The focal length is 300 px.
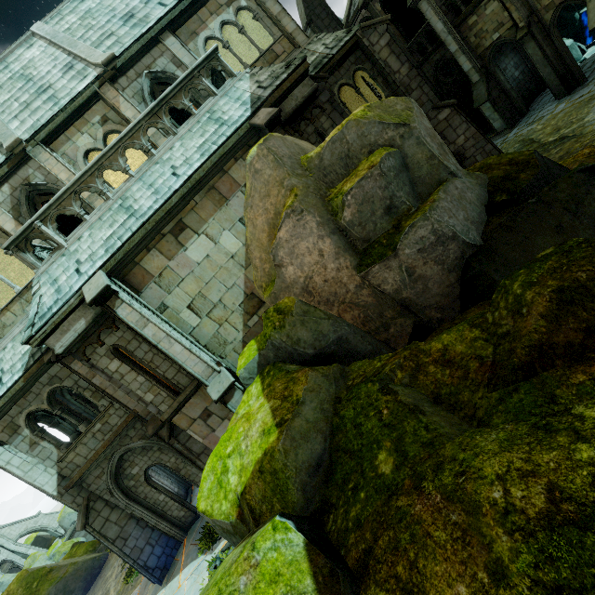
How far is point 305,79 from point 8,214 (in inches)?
449

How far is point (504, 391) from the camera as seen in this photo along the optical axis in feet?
9.31

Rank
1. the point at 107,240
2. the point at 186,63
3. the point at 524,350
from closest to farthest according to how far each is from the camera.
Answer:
the point at 524,350
the point at 107,240
the point at 186,63

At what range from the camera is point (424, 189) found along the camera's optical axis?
675cm

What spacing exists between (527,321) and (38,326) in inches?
420

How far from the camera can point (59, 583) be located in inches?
663

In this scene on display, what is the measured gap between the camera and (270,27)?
12.6m

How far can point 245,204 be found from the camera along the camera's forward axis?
783 cm

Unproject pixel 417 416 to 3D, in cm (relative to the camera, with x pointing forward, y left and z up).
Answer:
(303, -122, -121)

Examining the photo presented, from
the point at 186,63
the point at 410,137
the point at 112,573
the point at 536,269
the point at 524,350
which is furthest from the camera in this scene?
the point at 112,573

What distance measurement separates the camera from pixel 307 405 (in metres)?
4.16

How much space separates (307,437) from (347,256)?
4166 millimetres

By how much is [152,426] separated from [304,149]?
10663mm

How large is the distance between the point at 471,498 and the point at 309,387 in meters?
2.68

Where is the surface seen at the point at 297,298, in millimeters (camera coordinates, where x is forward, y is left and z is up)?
(6102, 10, -29)

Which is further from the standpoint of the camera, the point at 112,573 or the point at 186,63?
the point at 112,573

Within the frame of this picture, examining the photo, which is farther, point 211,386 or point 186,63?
point 186,63

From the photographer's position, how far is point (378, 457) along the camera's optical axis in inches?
118

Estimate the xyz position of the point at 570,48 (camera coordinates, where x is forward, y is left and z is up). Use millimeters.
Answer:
(23406, -21468, 19566)

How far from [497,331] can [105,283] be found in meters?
8.57

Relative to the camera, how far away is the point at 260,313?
32.6 ft

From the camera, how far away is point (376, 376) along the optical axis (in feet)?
13.5

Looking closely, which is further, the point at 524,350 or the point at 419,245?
the point at 419,245
